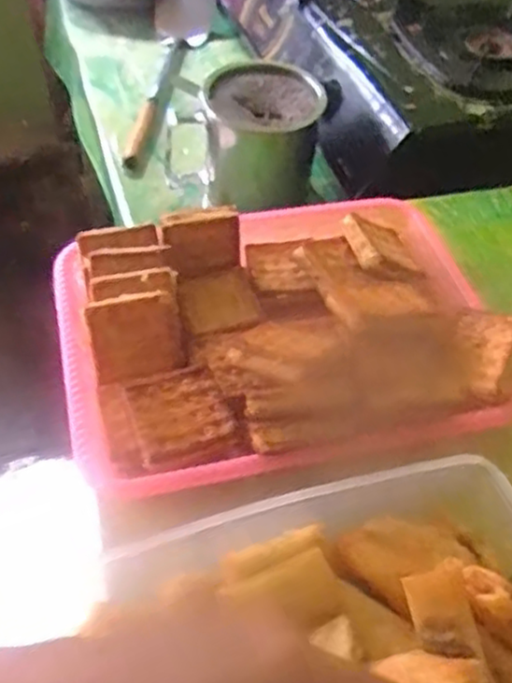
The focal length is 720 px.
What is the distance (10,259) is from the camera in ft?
5.960

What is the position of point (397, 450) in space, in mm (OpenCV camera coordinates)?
(93, 72, 478)

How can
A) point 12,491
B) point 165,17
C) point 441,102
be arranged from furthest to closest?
point 12,491, point 165,17, point 441,102

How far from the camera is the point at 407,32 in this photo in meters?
0.865

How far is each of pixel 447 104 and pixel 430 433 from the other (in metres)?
0.424

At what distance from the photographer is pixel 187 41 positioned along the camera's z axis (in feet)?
3.546

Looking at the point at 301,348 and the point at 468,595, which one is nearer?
the point at 468,595

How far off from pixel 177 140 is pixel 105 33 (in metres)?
0.329

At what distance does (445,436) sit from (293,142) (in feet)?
1.377

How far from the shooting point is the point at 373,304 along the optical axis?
0.541 meters

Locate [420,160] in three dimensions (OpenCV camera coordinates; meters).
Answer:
(0.183, -0.202, 0.800)

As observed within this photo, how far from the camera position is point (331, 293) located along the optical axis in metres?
0.567

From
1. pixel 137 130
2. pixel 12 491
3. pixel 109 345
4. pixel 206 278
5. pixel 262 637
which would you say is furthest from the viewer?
pixel 12 491

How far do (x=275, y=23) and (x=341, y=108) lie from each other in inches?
7.94

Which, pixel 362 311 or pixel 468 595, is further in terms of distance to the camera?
pixel 362 311

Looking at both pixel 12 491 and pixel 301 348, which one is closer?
pixel 301 348

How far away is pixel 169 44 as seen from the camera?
1.041 m

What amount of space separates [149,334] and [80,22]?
2.498ft

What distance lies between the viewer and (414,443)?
48.1 centimetres

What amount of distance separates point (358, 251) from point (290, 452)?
0.208 metres

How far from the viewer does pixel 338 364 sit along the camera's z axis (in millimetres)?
491

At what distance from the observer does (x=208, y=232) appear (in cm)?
58.4

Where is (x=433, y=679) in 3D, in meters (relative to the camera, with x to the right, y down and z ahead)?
(0.082, 0.156, 0.338)
